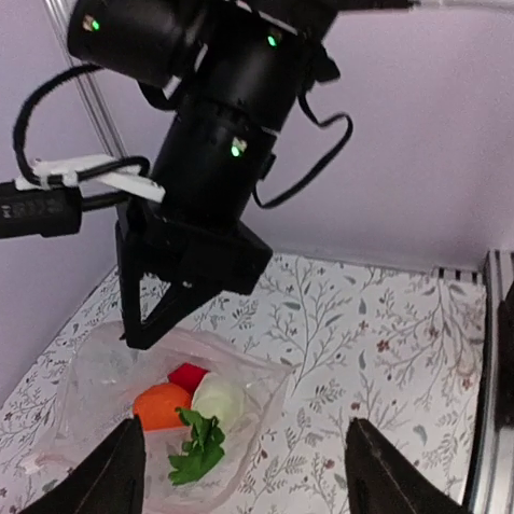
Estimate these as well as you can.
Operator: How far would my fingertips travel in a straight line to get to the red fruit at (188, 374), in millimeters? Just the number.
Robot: 370
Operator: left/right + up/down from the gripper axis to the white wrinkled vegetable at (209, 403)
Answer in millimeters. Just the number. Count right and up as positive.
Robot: [-38, -225]
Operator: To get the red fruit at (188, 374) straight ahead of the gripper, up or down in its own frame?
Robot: down
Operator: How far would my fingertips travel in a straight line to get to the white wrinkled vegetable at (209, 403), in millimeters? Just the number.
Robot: 307
